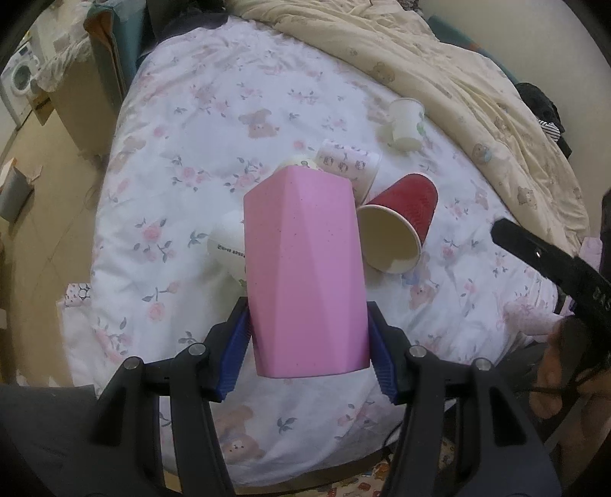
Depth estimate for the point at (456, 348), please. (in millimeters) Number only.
236
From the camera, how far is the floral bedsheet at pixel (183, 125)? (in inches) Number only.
10.7
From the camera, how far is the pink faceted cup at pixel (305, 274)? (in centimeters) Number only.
9.4
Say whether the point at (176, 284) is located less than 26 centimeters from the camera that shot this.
yes
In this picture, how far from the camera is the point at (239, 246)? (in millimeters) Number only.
183
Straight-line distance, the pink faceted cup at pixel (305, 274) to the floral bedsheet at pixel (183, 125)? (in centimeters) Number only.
30.8
